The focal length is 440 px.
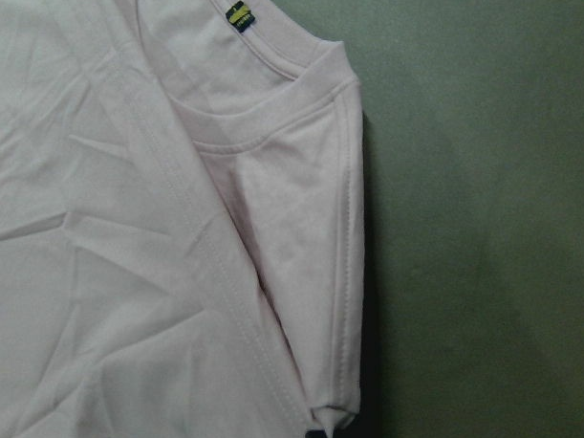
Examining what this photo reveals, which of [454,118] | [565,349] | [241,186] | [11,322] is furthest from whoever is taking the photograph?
[11,322]

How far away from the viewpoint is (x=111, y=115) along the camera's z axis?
0.815 ft

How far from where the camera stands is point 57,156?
0.257m

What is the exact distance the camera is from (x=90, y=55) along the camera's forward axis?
0.258m

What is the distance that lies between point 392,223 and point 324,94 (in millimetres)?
71

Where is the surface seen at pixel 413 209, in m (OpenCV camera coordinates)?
(0.055, -0.004, 0.200)

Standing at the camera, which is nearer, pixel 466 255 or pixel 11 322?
pixel 466 255

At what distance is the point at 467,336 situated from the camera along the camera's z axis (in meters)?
0.186

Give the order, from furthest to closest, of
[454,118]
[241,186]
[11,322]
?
[11,322]
[241,186]
[454,118]

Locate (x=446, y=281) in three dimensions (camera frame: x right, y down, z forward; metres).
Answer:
(0.067, 0.027, 0.192)

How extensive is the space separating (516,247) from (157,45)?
212mm

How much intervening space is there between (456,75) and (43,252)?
23.8 centimetres

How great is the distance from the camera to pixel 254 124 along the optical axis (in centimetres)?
22.4

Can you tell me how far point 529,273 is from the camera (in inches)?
7.21

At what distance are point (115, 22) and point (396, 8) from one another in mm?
160

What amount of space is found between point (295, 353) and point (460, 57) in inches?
5.97

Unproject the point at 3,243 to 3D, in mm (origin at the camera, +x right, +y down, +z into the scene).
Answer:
(-171, 14, 261)

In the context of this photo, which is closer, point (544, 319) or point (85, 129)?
point (544, 319)

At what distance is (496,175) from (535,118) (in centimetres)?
3.0

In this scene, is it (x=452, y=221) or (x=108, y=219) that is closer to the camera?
(x=452, y=221)

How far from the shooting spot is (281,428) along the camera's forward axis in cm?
19.0

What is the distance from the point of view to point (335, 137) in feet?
0.695

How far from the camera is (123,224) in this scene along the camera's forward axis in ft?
0.782
